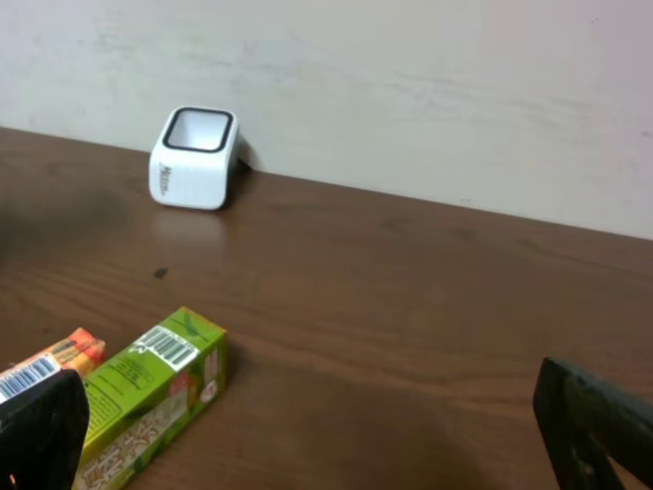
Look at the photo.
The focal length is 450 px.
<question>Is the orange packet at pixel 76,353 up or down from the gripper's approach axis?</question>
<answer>Down.</answer>
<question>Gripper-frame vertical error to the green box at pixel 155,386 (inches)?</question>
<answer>Down by 3.6 inches.</answer>
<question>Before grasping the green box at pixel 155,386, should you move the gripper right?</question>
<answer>No.</answer>
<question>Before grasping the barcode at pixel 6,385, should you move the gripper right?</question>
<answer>No.</answer>
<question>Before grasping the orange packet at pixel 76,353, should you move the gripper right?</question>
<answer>No.</answer>
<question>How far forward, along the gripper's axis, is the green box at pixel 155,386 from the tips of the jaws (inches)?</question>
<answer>Approximately 4.0 inches.</answer>
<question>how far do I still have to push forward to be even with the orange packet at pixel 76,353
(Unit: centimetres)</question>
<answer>Approximately 12.2 centimetres.</answer>
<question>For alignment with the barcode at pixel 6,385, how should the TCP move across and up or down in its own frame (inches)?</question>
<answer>Left by 5.8 inches, then down by 3.3 inches.</answer>
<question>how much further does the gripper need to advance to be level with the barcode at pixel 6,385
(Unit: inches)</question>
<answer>Approximately 3.8 inches.</answer>
